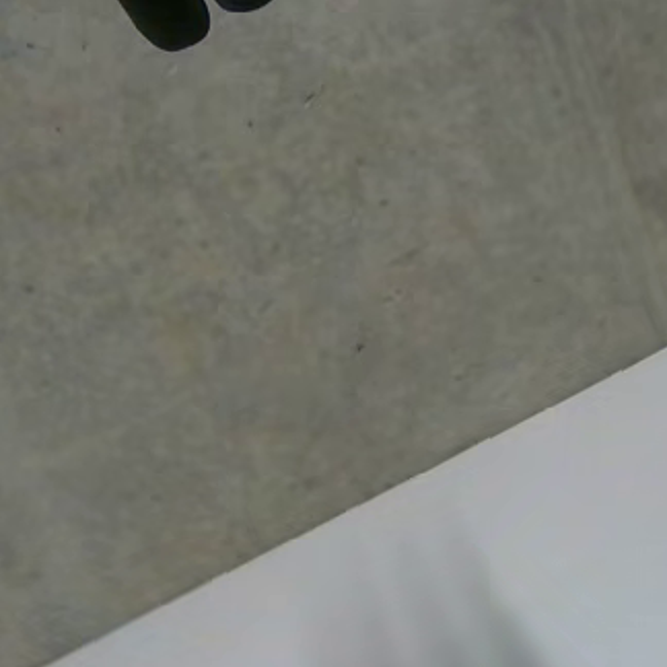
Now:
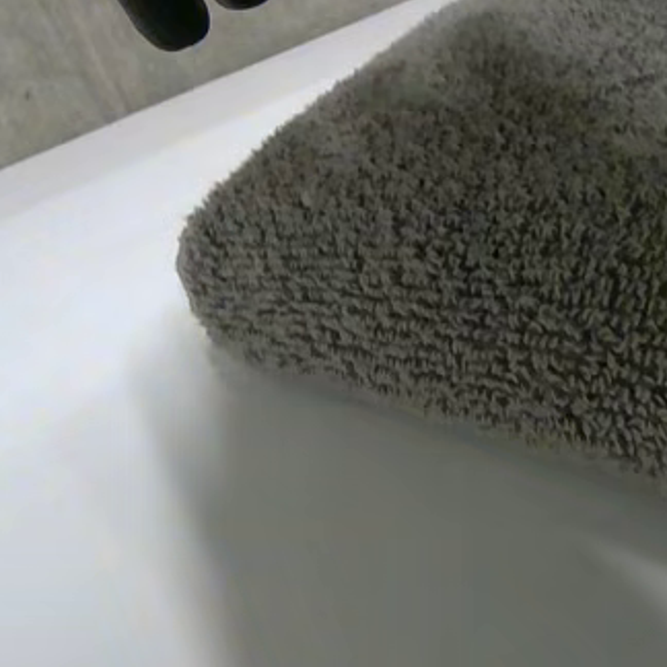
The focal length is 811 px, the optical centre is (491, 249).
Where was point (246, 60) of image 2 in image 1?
out of view
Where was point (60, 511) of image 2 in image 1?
out of view
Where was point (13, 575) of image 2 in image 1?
out of view
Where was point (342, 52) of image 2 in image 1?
out of view
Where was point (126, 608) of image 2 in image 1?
out of view
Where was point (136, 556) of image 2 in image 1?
out of view
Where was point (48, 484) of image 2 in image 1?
out of view
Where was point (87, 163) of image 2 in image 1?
out of view
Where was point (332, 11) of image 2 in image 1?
out of view
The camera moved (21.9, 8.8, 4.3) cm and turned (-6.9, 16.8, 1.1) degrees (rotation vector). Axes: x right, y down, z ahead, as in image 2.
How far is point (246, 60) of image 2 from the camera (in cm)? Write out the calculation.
Same point in image 1: out of view, so can't triangulate
Depth ≈ 61.1 cm
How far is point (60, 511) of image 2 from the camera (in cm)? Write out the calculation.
Same point in image 1: out of view, so can't triangulate
Depth ≈ 16.4 cm
